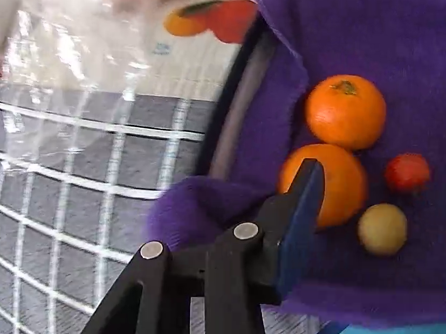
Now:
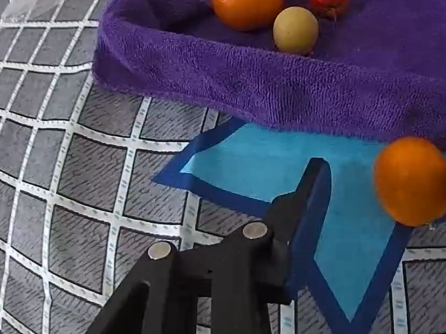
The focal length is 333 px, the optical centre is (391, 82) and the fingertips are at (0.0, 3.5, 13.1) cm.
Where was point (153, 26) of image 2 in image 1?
[217, 238]
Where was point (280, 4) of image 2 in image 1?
[359, 197]
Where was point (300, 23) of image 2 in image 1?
[388, 227]
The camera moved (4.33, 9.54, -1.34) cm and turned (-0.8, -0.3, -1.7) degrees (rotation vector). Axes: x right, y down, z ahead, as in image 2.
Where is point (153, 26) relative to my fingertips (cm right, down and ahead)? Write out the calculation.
Match in image 1: (217, 238)
Lens distortion: too large to triangulate
Estimated depth ≈ 13.8 cm
Right of the camera ≈ -12.3 cm
Down from the camera ≈ -2.9 cm
From the fingertips = (right, down, depth) - fingertips = (-12.3, -2.9, 13.8) - (0.0, 3.5, 13.1) = (-12.3, -6.4, 0.7) cm
Between the fingers? no
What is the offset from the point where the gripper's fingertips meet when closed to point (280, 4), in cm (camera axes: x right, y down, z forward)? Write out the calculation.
Match in image 1: (359, 197)
Lens distortion: small
Without the rotation = (359, 197) rotated by (0.8, 0.3, 1.7) degrees = (358, 191)
Shift in y = 191 - 4 = 187 px
Pixels from centre = 191 - 82 = 109 px
Depth = (focal length · move down - pixels from centre · move ahead) / shift = (333 · 9.54 - 109 · (-1.34)) / 187 = (3176.82 - (-146.06)) / 187 = 3322.88 / 187 = 17.8 cm
Right of the camera ≈ -6.3 cm
Down from the camera ≈ -4.5 cm
From the fingertips = (right, down, depth) - fingertips = (-6.3, -4.5, 17.8) - (0.0, 3.5, 13.1) = (-6.3, -8.0, 4.7) cm
Between the fingers? no
